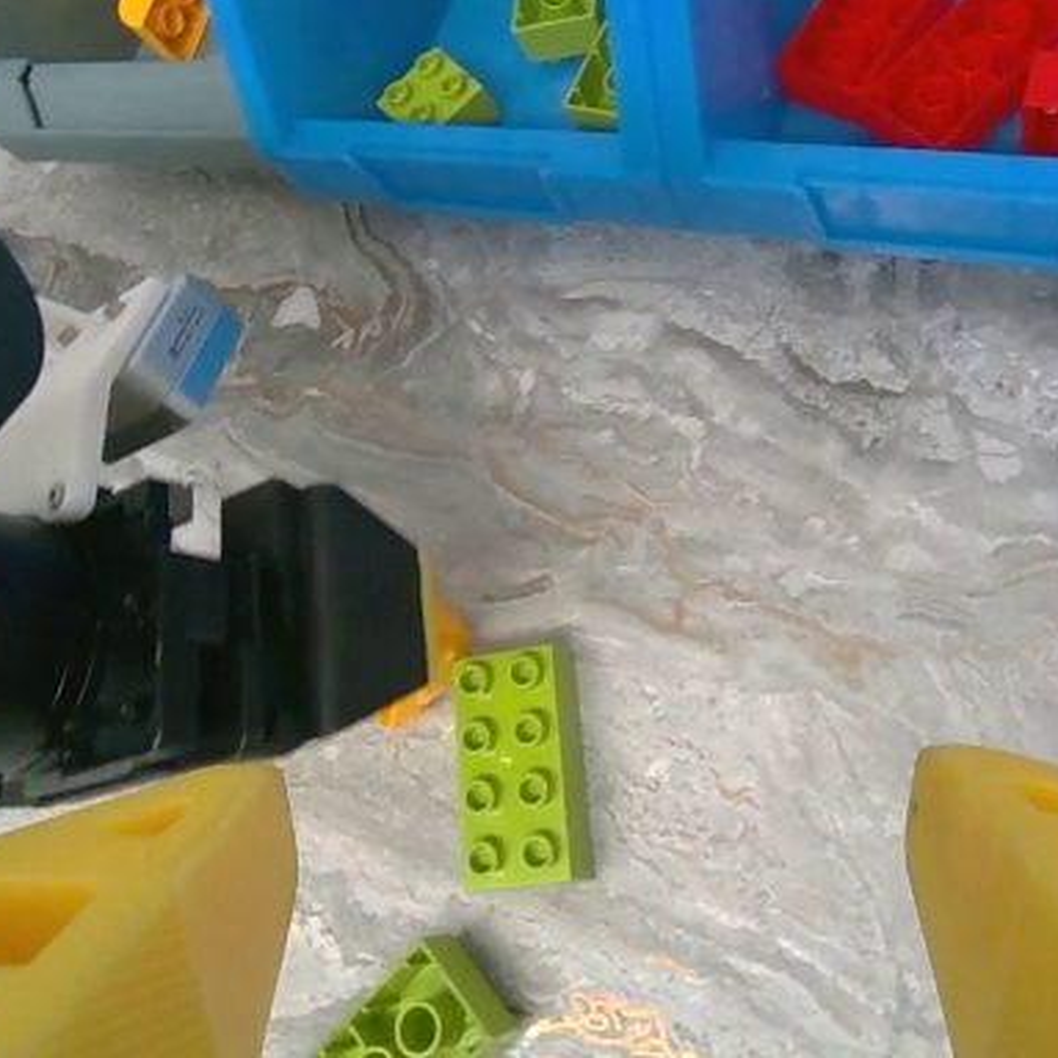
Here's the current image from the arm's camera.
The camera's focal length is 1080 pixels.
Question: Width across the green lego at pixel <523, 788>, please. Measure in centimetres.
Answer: roughly 3.4 cm

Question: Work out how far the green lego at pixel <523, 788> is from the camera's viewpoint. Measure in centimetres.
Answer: roughly 29.6 cm

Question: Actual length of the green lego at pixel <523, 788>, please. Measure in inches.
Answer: roughly 2.4 in

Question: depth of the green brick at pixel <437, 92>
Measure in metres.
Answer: roughly 0.396 m

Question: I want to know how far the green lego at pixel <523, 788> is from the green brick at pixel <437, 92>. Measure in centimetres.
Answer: roughly 24.4 cm

